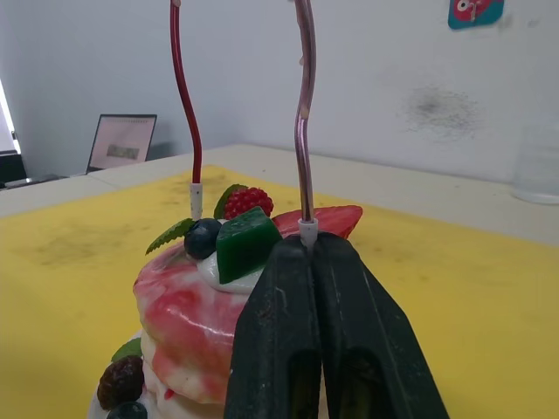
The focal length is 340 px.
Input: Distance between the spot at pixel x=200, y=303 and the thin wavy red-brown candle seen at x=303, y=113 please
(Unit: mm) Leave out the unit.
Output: 63
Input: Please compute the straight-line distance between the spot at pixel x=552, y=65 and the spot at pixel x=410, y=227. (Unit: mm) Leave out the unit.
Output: 334
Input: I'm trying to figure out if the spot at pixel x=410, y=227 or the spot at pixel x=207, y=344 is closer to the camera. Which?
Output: spot at pixel x=207, y=344
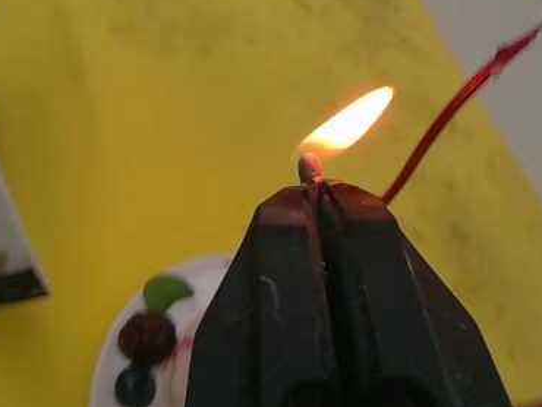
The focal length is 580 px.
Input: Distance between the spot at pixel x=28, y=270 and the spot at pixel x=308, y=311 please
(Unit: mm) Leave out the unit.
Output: 119
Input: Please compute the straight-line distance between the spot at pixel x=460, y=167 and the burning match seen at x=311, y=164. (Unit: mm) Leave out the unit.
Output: 292
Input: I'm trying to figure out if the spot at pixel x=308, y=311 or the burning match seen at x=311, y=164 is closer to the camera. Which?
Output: spot at pixel x=308, y=311
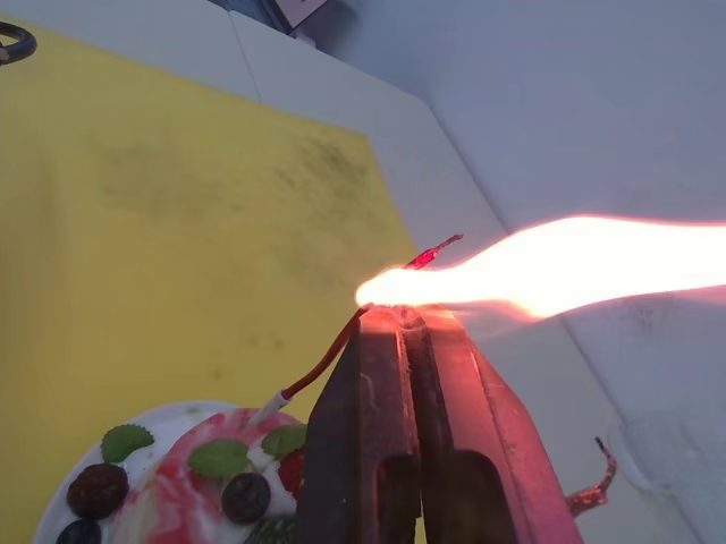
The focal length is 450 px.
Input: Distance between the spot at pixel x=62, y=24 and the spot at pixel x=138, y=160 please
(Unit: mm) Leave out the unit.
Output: 156
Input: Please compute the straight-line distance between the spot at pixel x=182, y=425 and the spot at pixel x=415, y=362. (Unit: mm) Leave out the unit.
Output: 159
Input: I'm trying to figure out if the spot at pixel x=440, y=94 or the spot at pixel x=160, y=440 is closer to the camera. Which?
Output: spot at pixel x=160, y=440
